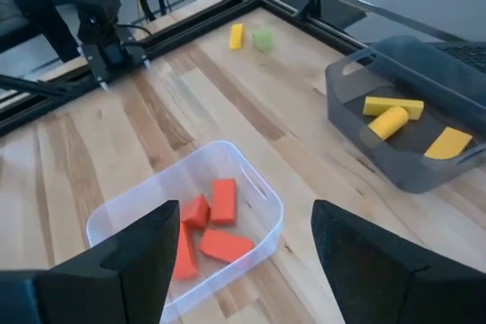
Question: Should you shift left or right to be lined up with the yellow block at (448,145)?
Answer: Right.

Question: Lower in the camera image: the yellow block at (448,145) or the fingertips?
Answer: The fingertips.

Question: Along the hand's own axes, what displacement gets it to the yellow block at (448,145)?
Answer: 0.275 m right, 0.048 m down, 0.251 m forward.

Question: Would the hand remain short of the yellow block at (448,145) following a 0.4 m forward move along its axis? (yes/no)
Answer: No.

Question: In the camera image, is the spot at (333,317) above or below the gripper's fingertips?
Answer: Below.

